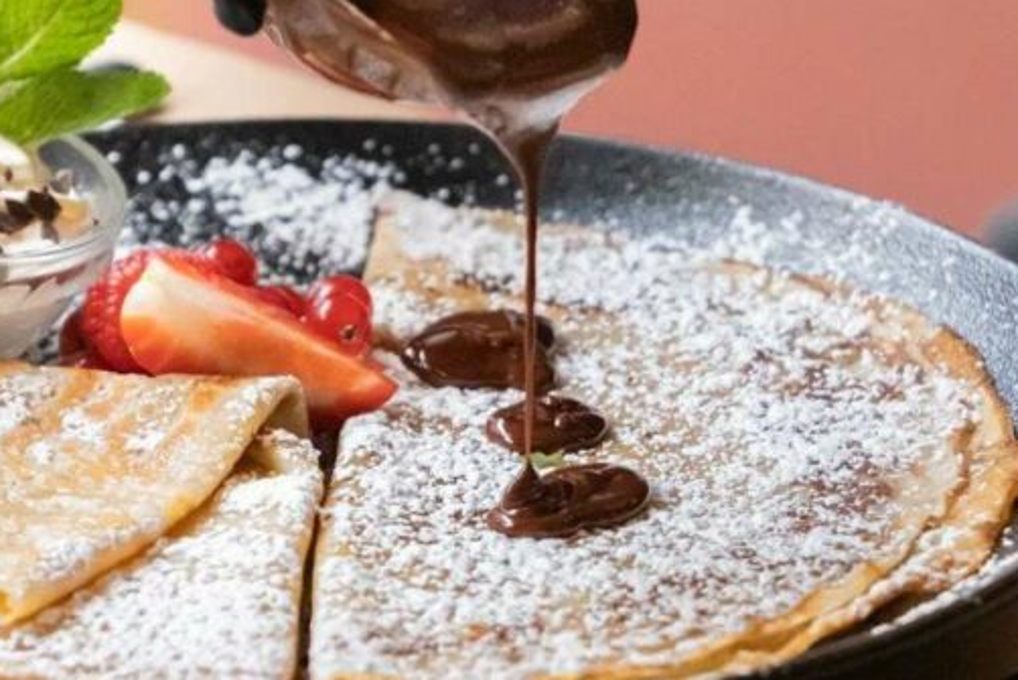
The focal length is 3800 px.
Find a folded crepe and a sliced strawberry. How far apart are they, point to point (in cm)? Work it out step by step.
Folded crepe: at (722, 445), depth ≈ 65.0 cm
Sliced strawberry: at (240, 340), depth ≈ 67.3 cm
Gap in the image plane ≈ 8.5 cm
Depth gap = 67.3 − 65.0 = 2.3 cm
Distance = √(gap in the image plane² + depth gap²) = √(8.5² + 2.3²) = 8.8 cm
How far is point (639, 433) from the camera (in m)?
0.66
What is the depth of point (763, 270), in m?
0.72
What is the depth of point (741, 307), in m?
0.71
